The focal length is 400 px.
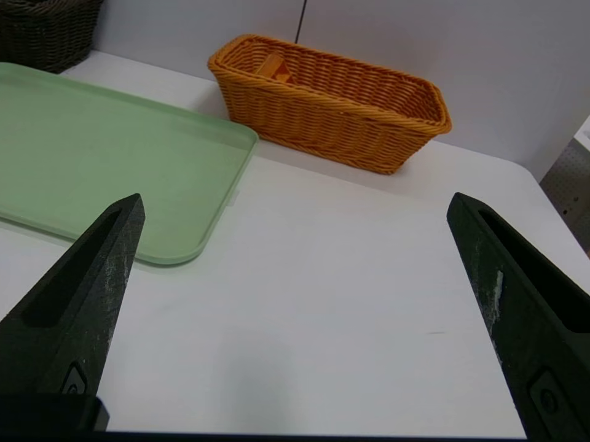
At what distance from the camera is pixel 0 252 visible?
278 millimetres

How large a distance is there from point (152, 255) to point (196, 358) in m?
0.09

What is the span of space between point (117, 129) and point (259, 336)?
0.31 meters

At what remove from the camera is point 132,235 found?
0.352 feet

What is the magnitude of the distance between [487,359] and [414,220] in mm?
170

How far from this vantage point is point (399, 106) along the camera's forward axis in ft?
1.96

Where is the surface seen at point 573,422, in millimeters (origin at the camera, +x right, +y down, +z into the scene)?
(47, 34, 71)

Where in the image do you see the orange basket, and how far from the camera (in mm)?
(355, 129), 470 mm

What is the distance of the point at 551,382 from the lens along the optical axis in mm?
77

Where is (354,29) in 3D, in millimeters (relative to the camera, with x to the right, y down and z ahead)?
(83, -273, 578)

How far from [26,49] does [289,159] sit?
0.37 metres

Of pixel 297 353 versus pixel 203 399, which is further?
pixel 297 353

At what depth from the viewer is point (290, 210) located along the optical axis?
40.8 centimetres

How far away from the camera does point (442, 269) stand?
0.39 metres

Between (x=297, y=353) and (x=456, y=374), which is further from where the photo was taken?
(x=456, y=374)

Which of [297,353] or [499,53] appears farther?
[499,53]

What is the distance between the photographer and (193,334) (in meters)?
0.27

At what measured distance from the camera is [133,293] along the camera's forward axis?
0.28 meters
